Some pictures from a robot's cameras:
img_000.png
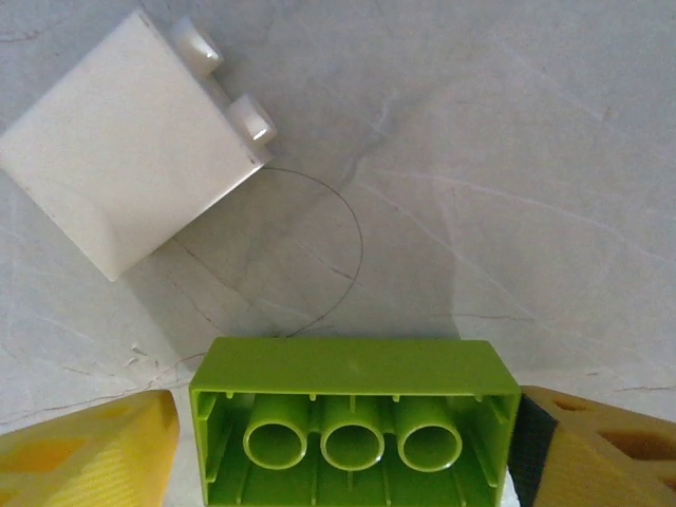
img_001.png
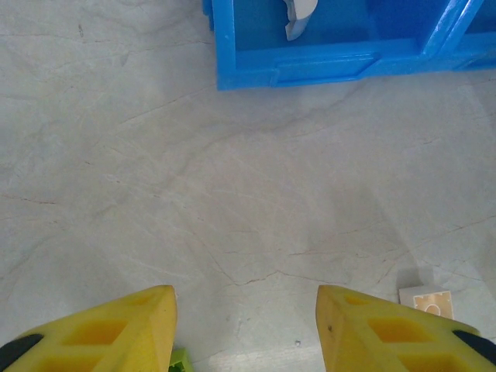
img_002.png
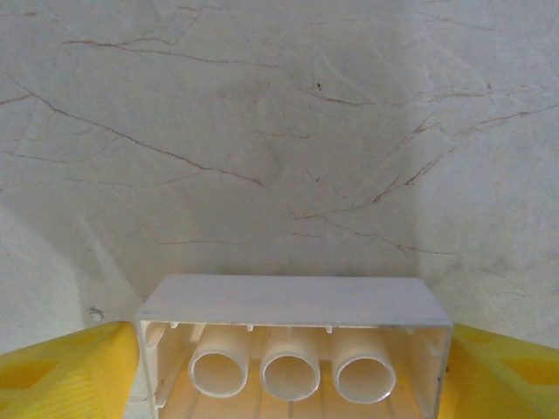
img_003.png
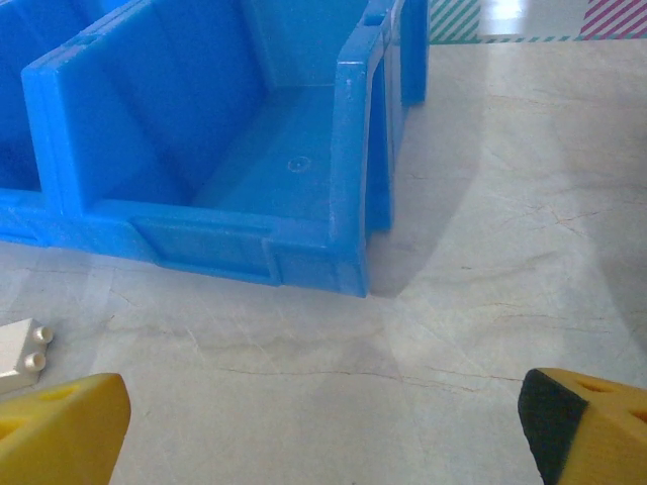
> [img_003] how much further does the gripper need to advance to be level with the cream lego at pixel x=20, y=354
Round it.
8 centimeters
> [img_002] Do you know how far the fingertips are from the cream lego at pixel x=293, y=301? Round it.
2 centimeters
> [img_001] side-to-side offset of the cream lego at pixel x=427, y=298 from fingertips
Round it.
15 centimeters to the right
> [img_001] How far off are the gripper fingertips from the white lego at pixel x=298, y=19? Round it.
21 centimeters
